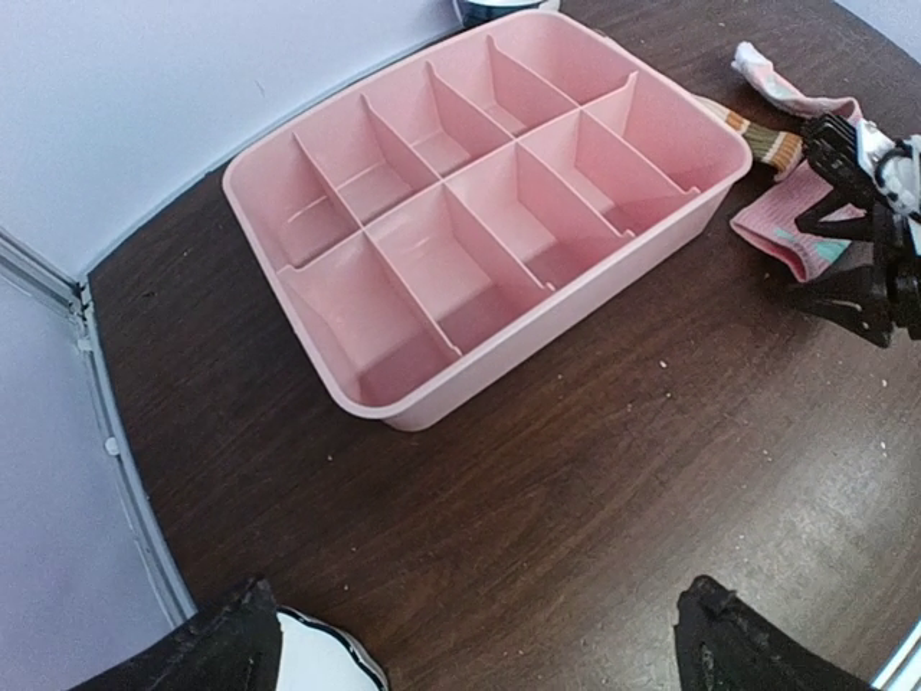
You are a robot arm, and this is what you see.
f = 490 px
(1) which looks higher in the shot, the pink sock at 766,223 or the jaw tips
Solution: the pink sock at 766,223
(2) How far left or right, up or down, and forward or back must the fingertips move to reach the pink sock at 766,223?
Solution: 23 cm right, 5 cm up and 28 cm forward
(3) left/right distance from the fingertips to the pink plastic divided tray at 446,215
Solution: 2 cm left
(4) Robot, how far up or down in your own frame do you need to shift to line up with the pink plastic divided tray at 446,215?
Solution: 4 cm up
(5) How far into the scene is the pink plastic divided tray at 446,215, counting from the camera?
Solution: 33 cm
